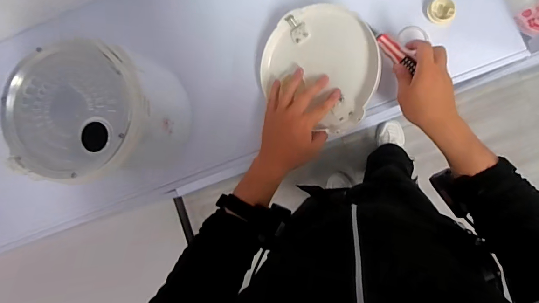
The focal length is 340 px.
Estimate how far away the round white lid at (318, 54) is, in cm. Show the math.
Endpoints: (329, 3), (329, 133)
Real size ≈ 21.9 cm
Size in pixels = 133 - 3 = 130 px
Depth = focal length * real size / size in pixels = 340 * 21.9 / 130 = 57.3 cm
